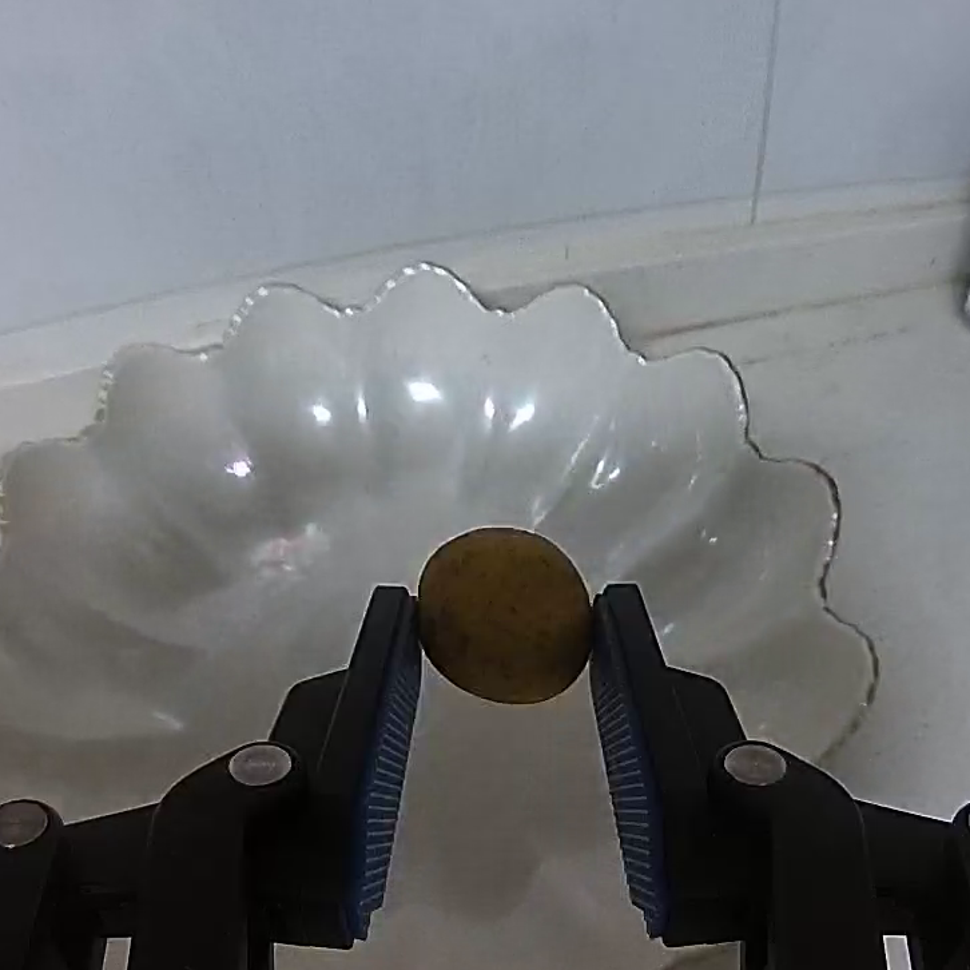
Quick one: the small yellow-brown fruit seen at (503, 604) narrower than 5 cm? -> Yep
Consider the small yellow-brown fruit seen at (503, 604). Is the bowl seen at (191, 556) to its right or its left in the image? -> Left
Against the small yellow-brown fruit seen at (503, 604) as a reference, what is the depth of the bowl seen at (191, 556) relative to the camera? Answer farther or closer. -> Farther
